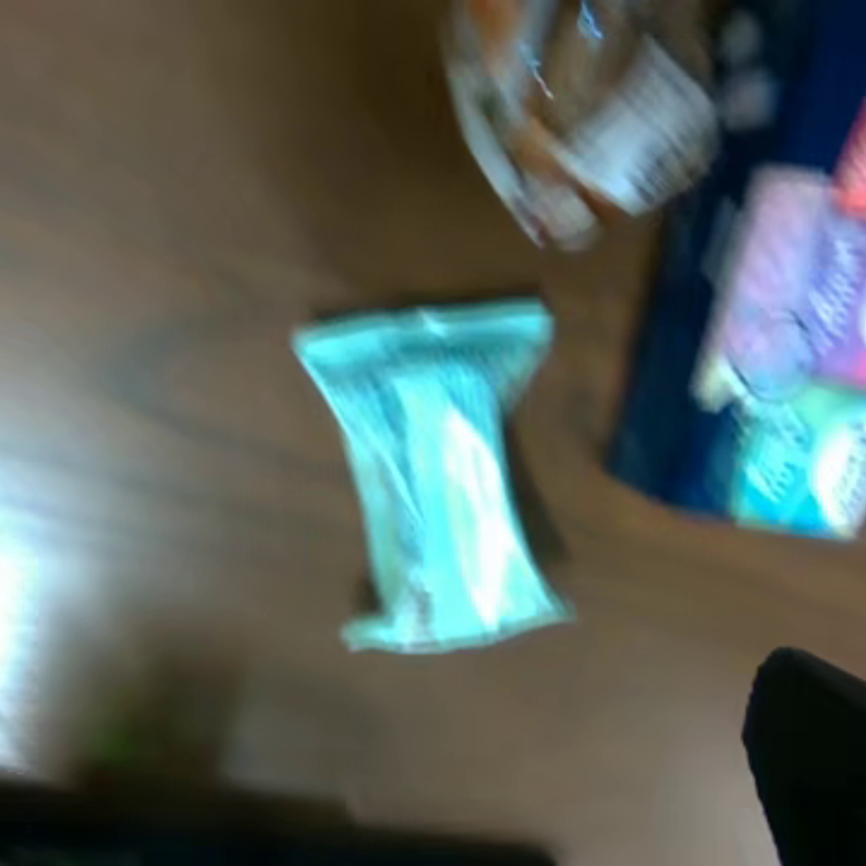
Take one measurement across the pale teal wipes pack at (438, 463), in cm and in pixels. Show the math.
True size ≈ 11.8 cm
Endpoints: (419, 309), (461, 645)
Apparent size = √((461 − 419)² + (645 − 309)²) = 339 px
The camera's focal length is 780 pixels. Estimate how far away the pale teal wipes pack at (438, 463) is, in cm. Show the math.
Depth = focal length × true size / apparent size = 780 × 11.8 / 339 = 27.2 cm
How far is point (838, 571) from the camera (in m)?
0.337
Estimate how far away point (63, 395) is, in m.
0.265
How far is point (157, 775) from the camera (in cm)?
30.1
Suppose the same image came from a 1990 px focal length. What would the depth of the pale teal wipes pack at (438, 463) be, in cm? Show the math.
Depth = focal length × true size / apparent size = 1990 × 11.8 / 339 = 69.3 cm
